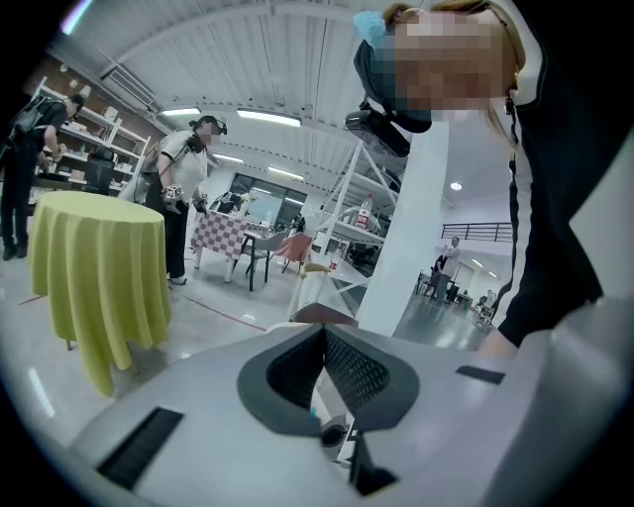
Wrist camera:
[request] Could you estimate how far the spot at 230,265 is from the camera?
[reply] It's about 1.57 m away.
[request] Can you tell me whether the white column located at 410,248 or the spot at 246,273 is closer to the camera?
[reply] The white column located at 410,248.
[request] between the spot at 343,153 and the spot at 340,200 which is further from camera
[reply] The spot at 343,153, it's more distant.
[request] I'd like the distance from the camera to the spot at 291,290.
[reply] It's 2.11 m away.
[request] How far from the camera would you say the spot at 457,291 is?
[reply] The depth is 5.63 m.
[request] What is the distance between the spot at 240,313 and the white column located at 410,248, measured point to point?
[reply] approx 1.47 m
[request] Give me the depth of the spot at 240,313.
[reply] Its depth is about 1.17 m.
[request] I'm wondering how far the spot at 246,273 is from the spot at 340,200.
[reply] Somewhere around 1.73 m.
